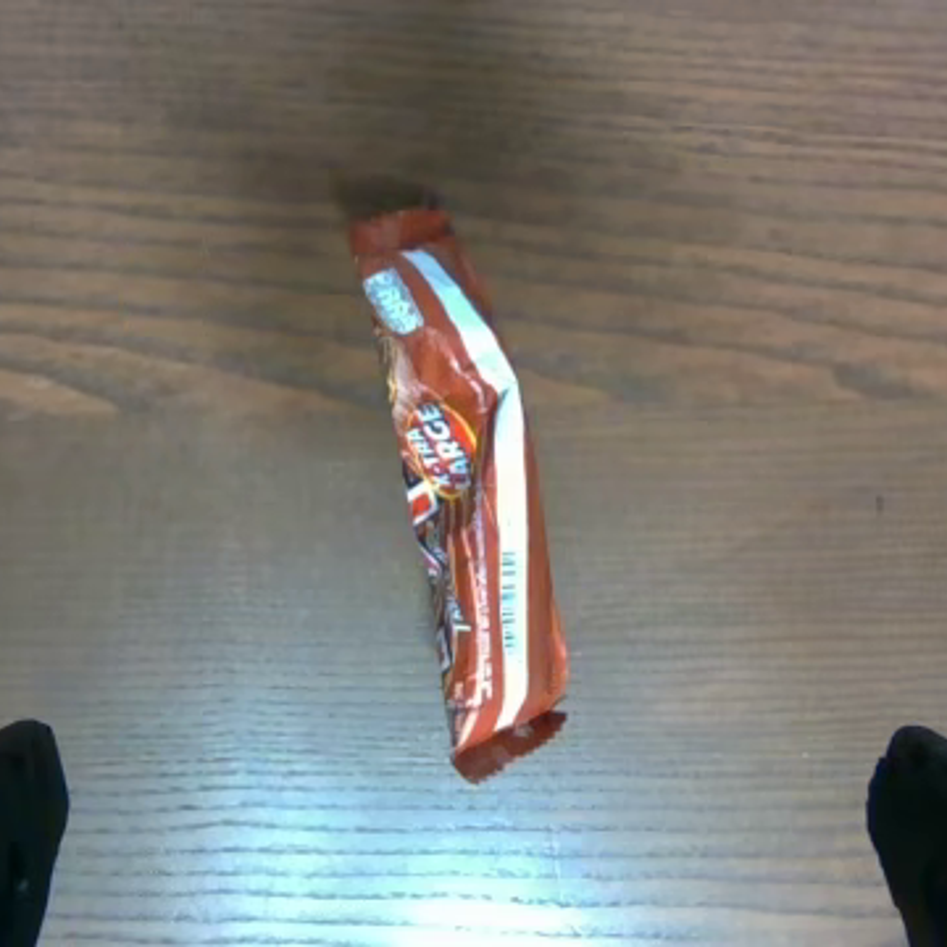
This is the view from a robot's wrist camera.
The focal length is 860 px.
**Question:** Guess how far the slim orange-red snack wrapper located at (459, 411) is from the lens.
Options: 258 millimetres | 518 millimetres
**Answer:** 258 millimetres

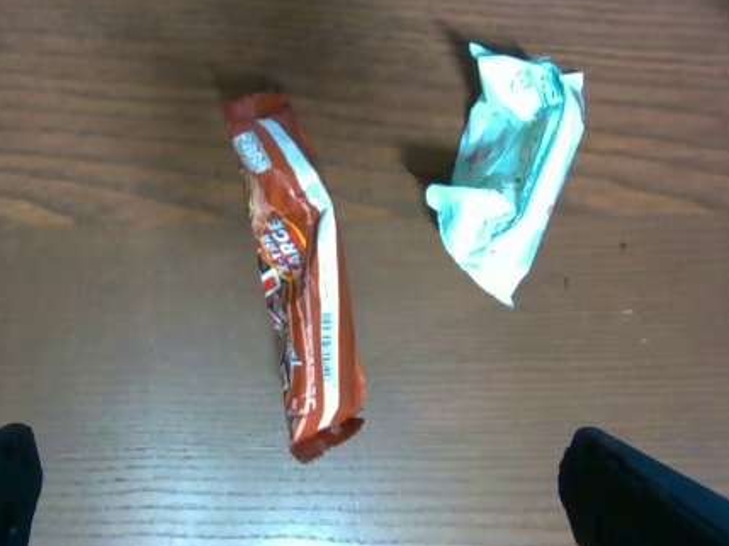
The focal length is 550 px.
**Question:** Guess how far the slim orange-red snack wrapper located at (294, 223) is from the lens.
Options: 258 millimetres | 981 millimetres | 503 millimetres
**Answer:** 258 millimetres

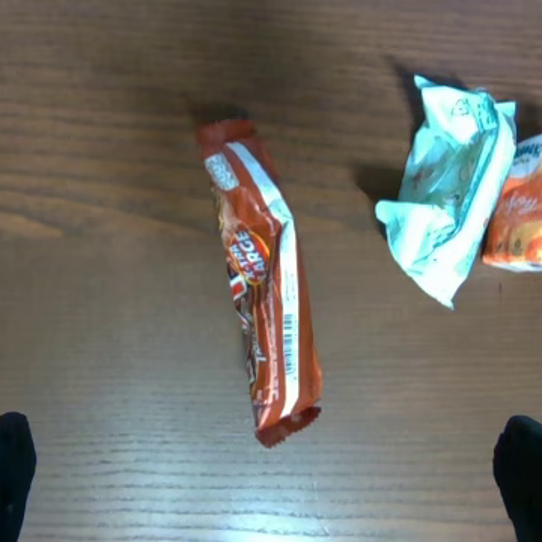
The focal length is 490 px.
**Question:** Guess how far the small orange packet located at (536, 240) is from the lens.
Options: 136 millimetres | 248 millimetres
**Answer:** 248 millimetres

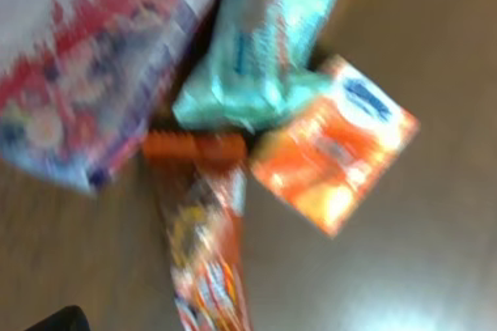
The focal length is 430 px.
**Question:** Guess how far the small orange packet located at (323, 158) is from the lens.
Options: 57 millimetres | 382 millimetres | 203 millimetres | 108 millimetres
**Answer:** 203 millimetres

